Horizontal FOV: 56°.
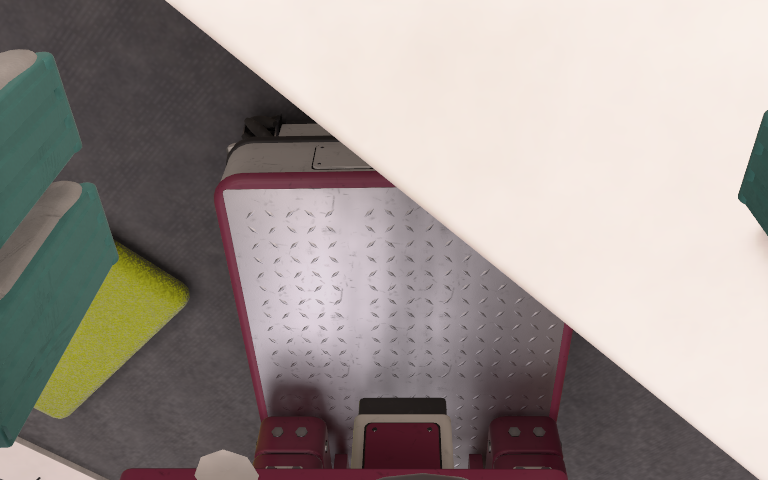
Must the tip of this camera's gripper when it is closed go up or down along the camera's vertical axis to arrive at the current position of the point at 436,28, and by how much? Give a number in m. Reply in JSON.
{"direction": "up", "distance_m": 0.082}

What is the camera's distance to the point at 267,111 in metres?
1.183

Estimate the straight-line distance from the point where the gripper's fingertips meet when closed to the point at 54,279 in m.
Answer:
0.066

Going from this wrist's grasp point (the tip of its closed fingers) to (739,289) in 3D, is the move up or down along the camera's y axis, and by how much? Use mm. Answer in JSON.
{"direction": "down", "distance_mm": 44}

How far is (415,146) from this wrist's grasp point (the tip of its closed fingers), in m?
0.240

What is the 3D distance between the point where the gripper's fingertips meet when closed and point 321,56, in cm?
22.4

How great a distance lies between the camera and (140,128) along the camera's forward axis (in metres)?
1.208

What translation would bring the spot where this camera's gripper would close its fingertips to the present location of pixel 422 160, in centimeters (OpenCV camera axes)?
(1.5, -2.6, 24.2)

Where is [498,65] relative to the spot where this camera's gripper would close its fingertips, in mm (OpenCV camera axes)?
(49, -68, 209)

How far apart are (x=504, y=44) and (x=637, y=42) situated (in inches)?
2.41

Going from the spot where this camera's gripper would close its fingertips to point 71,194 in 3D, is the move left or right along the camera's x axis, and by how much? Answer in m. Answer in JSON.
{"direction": "left", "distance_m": 0.063}

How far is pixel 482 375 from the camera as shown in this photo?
1.207m

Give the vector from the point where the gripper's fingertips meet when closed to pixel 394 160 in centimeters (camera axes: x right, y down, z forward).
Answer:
(0.0, -2.6, 24.3)

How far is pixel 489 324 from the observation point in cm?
113.5

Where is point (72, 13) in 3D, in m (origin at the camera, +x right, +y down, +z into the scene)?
(-0.473, -0.344, 1.090)

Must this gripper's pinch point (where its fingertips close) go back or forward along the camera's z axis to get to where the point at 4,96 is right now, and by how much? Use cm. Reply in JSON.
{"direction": "back", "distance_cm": 2.4}

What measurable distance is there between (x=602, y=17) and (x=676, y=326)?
8.23 inches

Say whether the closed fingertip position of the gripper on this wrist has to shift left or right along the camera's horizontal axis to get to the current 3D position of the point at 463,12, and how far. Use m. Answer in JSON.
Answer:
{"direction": "right", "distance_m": 0.031}

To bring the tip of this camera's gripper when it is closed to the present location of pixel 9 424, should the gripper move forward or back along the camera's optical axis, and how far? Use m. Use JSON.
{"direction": "back", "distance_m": 0.024}

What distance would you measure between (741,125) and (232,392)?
1.416 metres
